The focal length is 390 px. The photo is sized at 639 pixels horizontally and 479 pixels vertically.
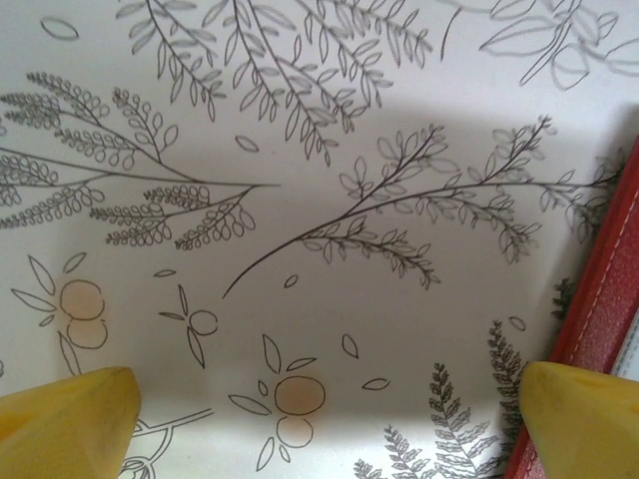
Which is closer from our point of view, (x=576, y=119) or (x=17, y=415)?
(x=17, y=415)

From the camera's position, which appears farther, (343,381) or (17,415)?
(343,381)

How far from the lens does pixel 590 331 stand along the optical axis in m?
0.094

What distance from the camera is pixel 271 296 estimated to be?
9.5cm

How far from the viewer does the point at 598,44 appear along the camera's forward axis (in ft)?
0.295

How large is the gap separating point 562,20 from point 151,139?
3.89 inches

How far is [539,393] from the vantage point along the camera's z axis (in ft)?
0.286

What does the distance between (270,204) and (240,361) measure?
0.131 feet

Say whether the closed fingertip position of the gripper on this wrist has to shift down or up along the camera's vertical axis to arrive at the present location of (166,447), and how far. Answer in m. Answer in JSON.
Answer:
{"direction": "down", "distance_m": 0.019}

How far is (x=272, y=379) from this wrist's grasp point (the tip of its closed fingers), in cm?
1.5

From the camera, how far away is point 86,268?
0.092 meters

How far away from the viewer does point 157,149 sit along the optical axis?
0.089m

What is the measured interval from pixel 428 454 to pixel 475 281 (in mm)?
48

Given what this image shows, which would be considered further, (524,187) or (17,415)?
(524,187)

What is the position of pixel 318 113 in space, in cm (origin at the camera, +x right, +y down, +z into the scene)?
(-0.1, -2.9, 8.9)

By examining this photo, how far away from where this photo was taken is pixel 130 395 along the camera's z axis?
9.1 centimetres

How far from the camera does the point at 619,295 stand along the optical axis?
9.2 cm

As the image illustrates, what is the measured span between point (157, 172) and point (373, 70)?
55mm

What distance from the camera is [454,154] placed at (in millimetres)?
92

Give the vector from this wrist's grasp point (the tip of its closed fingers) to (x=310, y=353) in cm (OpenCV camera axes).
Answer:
(-0.5, -0.6, 0.3)

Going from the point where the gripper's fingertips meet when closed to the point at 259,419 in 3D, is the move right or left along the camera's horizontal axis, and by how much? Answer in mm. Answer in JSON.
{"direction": "left", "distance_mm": 18}

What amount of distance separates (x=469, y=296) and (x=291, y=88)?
0.217 feet

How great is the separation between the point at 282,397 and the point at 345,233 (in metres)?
0.045

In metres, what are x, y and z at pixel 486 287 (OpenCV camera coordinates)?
(0.041, 0.012, 0.097)

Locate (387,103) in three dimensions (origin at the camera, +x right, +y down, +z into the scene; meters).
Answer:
(0.015, -0.032, 0.090)
